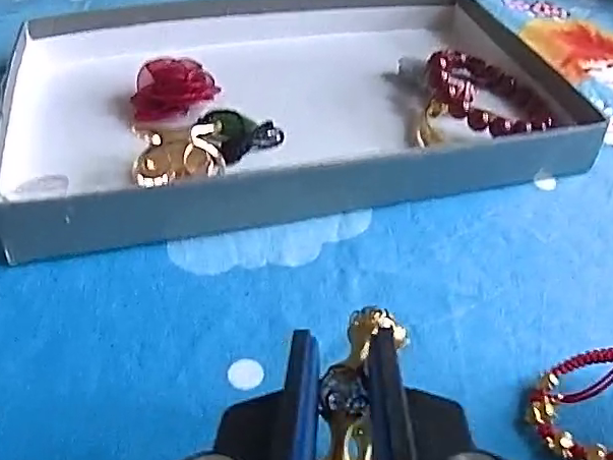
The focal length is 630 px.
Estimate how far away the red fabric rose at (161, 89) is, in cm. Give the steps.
Actual span ≈ 4.2 cm
Edge pixels: (132, 96), (212, 78)
Span in the image = √((212 - 132)² + (96 - 78)²) = 82 px
Depth = focal length · actual span / span in the image = 630 · 4.2 / 82 = 32.3 cm
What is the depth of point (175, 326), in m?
0.22
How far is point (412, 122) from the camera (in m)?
0.34
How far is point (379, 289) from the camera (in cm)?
24.9
